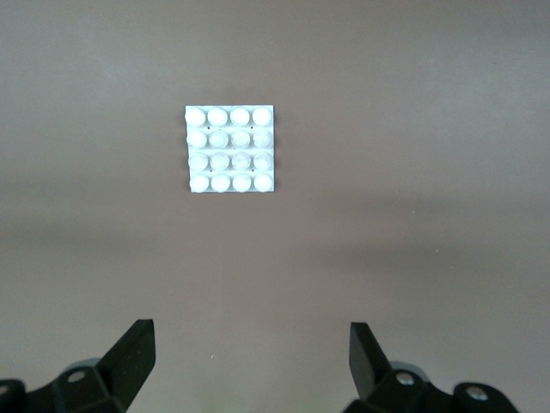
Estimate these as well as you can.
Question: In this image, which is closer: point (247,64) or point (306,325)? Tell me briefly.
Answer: point (247,64)

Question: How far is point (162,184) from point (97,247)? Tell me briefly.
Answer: It's about 0.154 meters.

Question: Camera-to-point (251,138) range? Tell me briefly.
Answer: Its depth is about 0.492 meters.

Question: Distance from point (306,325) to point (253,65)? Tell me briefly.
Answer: approx 0.426 meters

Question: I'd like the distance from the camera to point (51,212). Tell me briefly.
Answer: Point (51,212) sits about 0.521 meters away.

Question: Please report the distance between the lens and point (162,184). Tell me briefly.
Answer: About 0.513 meters from the camera.

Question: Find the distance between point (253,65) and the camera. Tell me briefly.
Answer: Point (253,65) sits about 0.473 meters away.

